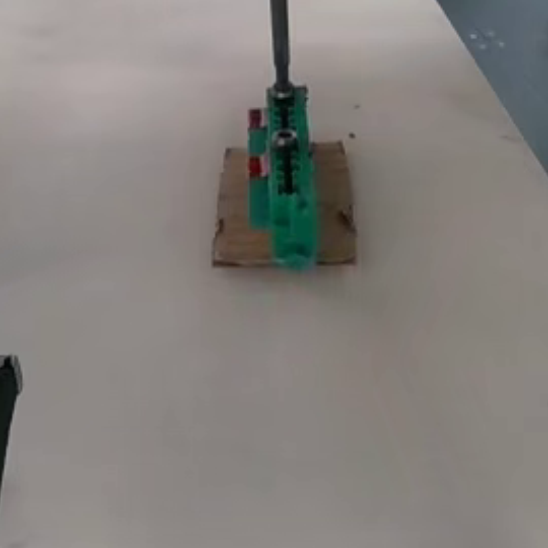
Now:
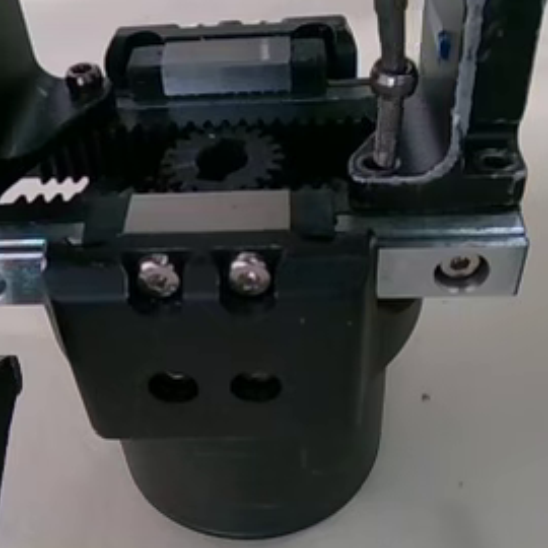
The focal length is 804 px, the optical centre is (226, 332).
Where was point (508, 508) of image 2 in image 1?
hidden
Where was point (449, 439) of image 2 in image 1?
out of view
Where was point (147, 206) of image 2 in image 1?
out of view
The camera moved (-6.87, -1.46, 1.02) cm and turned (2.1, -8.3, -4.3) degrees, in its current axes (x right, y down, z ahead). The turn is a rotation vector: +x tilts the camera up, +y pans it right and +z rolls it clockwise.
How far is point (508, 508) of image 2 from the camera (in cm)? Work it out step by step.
In image 1: hidden, so can't triangulate
Estimated depth ≈ 13.5 cm
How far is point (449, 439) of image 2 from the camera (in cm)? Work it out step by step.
In image 1: out of view, so can't triangulate
Estimated depth ≈ 14.7 cm
